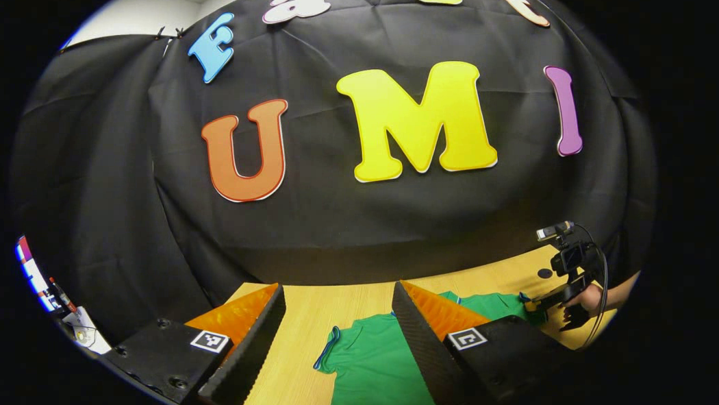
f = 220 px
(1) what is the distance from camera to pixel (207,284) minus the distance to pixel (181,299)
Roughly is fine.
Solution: approximately 5 inches
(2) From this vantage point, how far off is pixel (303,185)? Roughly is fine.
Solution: approximately 20 inches
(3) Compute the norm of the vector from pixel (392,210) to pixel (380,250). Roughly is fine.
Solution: approximately 5 inches
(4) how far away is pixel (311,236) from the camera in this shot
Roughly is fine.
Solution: approximately 21 inches
